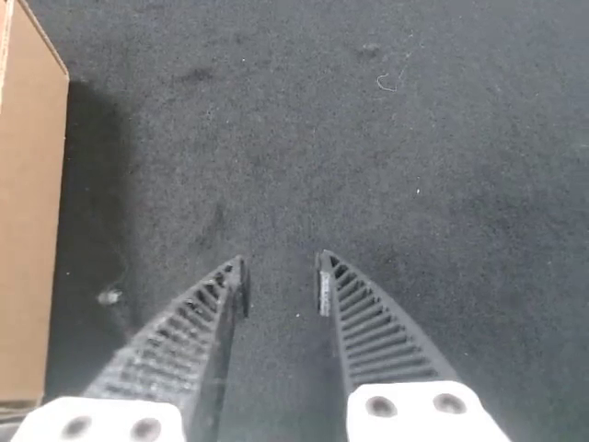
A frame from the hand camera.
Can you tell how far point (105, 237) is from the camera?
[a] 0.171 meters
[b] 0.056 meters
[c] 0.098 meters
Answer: a
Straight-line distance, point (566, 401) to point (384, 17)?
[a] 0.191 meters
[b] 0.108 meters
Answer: a
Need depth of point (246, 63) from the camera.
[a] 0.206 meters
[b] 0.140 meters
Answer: a
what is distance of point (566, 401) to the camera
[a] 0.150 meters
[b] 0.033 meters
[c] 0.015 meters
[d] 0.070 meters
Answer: a
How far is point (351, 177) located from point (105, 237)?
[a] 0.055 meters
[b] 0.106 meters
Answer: b
